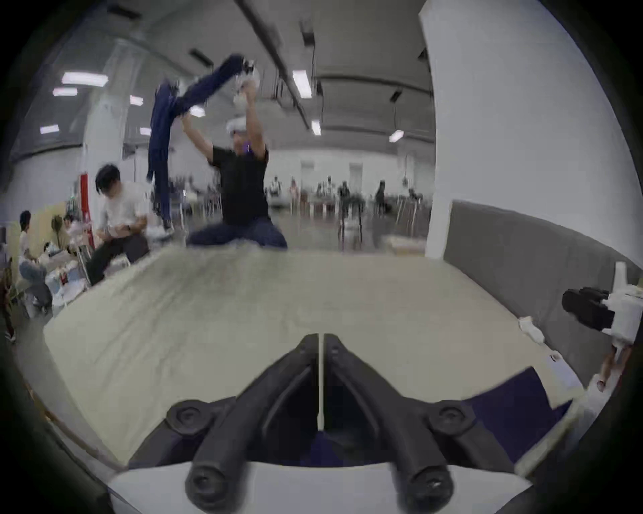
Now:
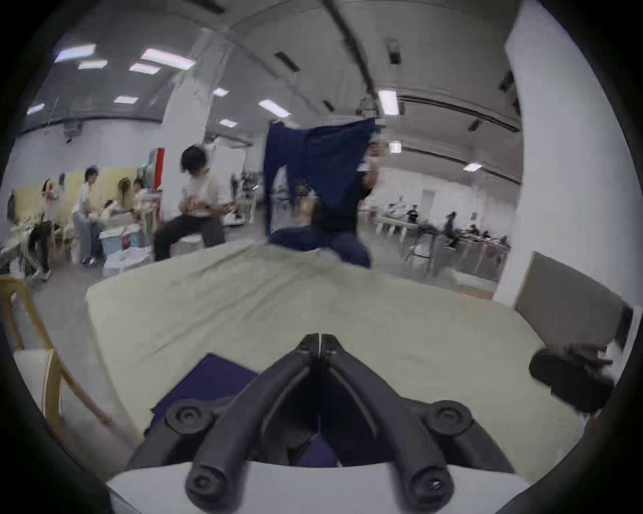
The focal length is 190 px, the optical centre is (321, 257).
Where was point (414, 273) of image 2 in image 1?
[345, 246]
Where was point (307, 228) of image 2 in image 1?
[222, 222]
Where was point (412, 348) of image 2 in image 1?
[310, 314]
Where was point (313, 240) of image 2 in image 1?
[228, 233]
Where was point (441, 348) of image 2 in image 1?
[345, 309]
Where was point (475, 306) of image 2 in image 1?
[396, 262]
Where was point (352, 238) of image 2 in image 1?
[267, 222]
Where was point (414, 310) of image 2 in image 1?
[321, 277]
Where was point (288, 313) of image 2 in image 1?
[192, 304]
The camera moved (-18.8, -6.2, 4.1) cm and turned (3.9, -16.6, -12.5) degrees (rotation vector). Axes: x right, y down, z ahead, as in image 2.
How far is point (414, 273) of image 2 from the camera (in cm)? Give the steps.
Same point in image 1: (345, 246)
Lens distortion: too large to triangulate
Depth: about 294.6 cm
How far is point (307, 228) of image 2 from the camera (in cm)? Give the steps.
Same point in image 1: (222, 222)
Lens distortion: too large to triangulate
Depth: about 141.2 cm
